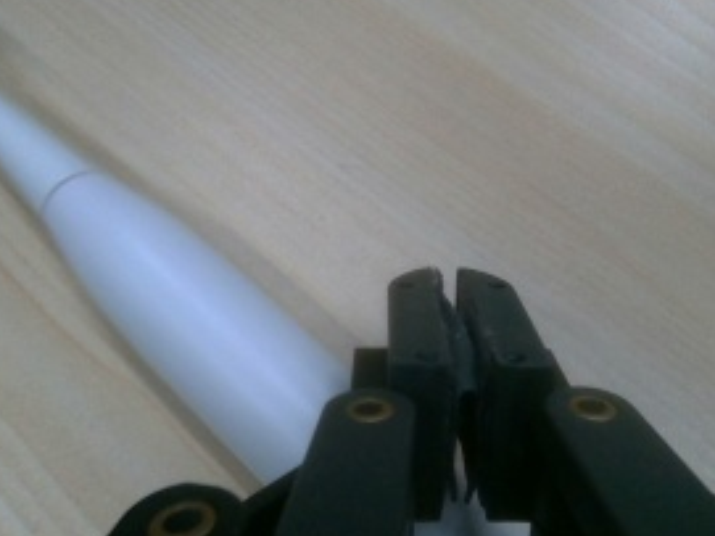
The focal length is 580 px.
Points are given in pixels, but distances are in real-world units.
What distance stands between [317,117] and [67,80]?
68 millimetres

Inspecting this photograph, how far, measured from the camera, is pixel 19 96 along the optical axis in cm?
15.5

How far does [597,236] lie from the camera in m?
0.14

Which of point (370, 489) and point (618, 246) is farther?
point (618, 246)

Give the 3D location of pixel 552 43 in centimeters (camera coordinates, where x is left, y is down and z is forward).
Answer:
(-5.4, -6.2, 15.7)

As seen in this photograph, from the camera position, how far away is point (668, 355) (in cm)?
12.4

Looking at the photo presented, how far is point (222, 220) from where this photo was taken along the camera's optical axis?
14.0 centimetres

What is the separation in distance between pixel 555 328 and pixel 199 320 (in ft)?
0.26

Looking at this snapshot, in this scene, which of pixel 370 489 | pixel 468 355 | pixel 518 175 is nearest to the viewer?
pixel 370 489

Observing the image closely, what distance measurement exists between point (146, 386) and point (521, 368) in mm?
86

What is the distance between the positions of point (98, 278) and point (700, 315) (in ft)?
0.45

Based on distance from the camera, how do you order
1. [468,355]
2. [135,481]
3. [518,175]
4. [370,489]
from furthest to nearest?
[518,175]
[135,481]
[468,355]
[370,489]

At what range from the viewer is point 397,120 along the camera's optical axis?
0.15 m

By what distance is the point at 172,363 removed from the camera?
10.2cm

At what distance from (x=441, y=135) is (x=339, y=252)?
0.04 metres

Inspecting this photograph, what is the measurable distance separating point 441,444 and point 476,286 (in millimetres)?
29

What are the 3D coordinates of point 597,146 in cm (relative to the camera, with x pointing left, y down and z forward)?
(-6.2, -3.1, 14.5)

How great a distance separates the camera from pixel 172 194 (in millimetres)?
143

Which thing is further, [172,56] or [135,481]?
[172,56]

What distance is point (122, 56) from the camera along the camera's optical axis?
0.16m

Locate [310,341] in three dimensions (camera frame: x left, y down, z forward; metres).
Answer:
(0.008, 0.013, 0.100)

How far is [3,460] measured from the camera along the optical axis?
12.2 cm

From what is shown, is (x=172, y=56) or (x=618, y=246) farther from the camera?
(x=172, y=56)
